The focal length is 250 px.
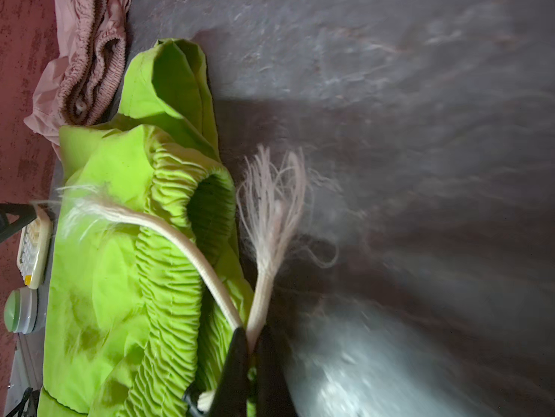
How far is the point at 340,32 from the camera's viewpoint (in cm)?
14.0

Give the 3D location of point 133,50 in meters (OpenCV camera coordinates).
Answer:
(-0.180, -0.184, 0.289)

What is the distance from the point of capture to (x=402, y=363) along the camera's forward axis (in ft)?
0.376

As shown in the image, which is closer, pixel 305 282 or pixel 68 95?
pixel 305 282

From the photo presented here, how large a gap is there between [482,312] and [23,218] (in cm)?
38.6

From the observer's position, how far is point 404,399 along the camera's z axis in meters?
0.113

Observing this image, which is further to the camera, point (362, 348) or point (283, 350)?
point (283, 350)

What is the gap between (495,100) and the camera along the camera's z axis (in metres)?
0.104

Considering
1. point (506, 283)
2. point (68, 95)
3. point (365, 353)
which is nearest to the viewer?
point (506, 283)

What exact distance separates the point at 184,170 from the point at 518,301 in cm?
14.2

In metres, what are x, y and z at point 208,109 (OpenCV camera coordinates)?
(-0.054, -0.071, 0.186)

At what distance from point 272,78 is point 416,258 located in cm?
12.7

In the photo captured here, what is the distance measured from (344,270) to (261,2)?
17.6 cm

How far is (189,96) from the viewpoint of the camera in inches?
7.12

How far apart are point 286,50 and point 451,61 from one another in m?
0.089

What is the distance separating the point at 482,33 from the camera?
107mm

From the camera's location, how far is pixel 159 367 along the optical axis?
0.417ft

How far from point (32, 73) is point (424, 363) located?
0.708 m

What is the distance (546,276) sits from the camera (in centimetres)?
9.5

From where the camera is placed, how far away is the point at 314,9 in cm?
15.0

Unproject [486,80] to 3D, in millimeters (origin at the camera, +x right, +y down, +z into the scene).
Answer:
(79, -46, 106)

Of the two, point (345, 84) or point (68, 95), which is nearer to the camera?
point (345, 84)

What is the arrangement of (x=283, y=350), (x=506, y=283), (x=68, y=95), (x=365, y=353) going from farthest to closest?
(x=68, y=95) > (x=283, y=350) > (x=365, y=353) > (x=506, y=283)
